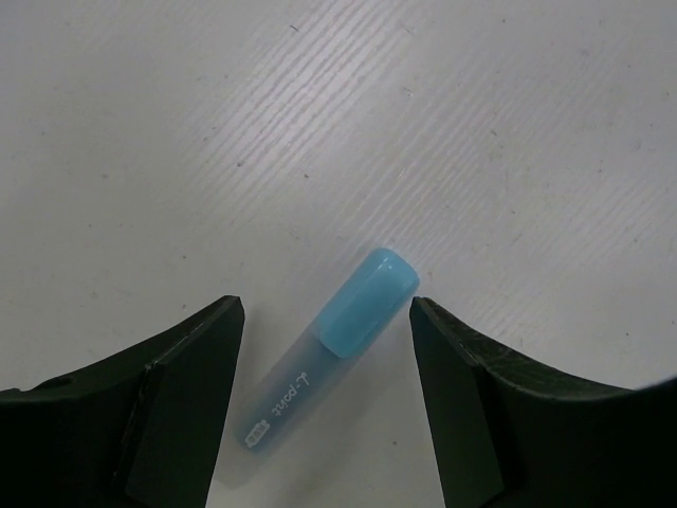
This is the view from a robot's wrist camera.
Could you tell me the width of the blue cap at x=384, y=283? I'd put it at 24mm.
